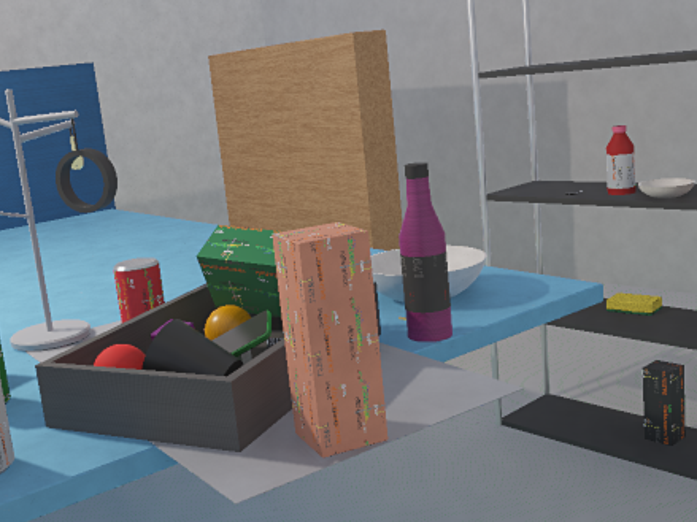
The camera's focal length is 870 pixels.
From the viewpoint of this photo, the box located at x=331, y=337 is 0.82 metres away.
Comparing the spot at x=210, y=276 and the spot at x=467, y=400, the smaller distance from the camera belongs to the spot at x=467, y=400.
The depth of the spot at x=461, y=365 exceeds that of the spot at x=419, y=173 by 1.72 metres.
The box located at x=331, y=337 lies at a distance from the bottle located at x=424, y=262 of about 0.34 metres.
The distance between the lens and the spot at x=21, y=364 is 1.22 metres.
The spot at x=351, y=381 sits 0.84 metres from the camera.
